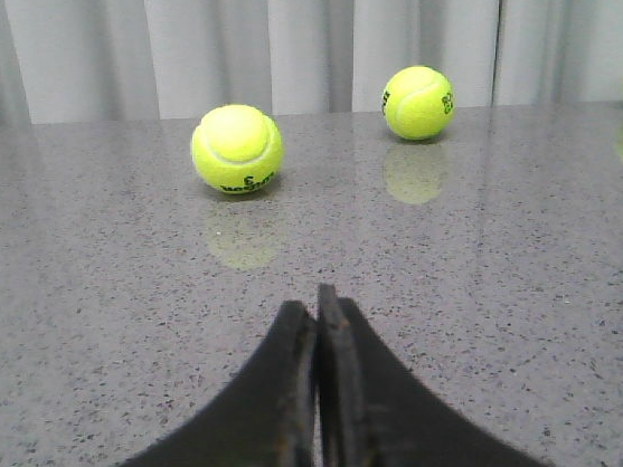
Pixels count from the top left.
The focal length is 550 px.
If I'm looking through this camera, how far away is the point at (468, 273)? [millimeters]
302 mm.
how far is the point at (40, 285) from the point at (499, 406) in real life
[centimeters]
25.2 cm.
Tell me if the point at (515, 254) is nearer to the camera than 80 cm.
Yes.
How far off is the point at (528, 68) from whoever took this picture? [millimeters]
623 mm.
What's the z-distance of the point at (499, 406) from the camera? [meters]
0.213 m.
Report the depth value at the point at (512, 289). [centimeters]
28.4 cm.
